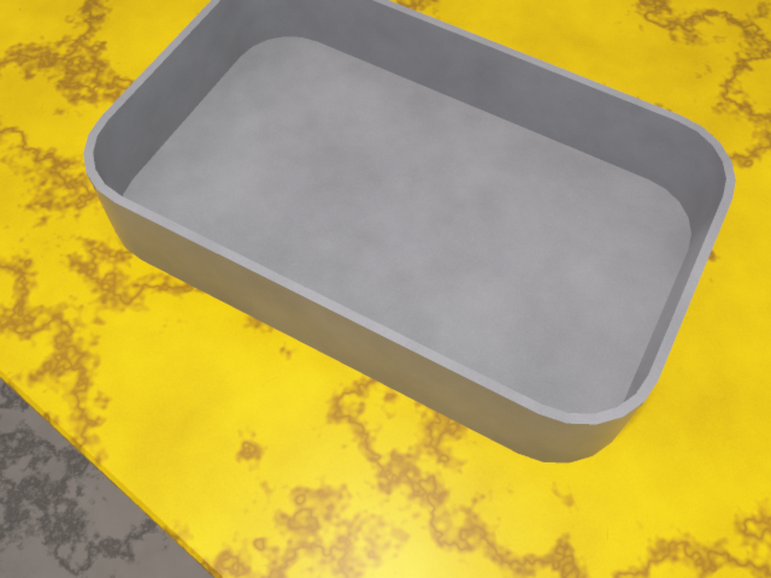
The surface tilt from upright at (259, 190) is 90 degrees.
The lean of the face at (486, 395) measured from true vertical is 1 degree.
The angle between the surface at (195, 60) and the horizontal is 90 degrees.
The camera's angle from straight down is 29 degrees.
